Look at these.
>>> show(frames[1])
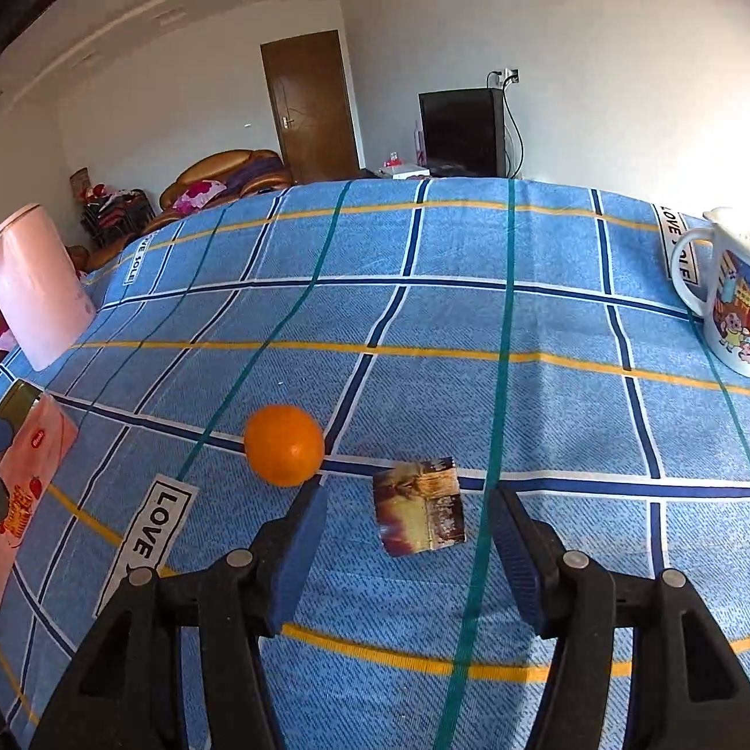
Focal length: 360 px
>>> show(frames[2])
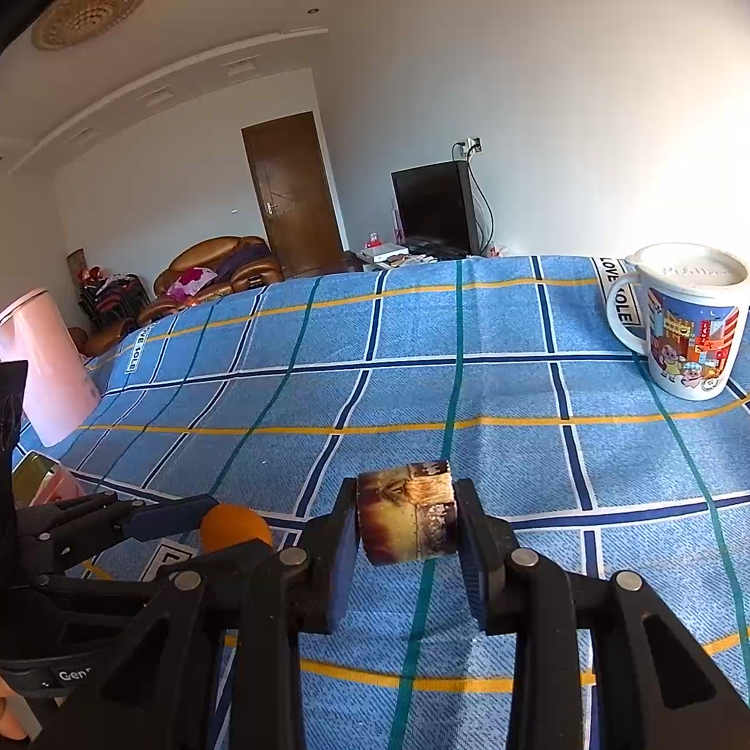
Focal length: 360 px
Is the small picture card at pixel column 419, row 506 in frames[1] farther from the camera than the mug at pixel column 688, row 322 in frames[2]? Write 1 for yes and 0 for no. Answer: 0
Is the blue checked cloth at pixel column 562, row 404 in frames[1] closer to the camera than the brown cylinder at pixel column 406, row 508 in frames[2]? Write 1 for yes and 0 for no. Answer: 0
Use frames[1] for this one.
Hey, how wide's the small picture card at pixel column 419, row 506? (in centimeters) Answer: 2.9
